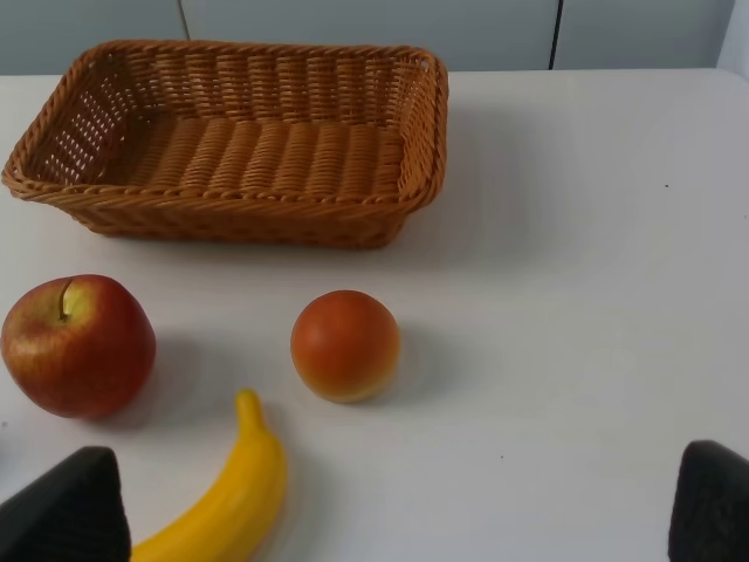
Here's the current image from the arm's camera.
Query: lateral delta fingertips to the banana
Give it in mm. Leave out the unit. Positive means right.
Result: -69
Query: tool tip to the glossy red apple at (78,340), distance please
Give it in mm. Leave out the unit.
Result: 307
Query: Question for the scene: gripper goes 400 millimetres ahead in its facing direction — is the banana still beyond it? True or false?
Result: false
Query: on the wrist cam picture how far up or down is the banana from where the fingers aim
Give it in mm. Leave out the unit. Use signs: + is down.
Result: 168
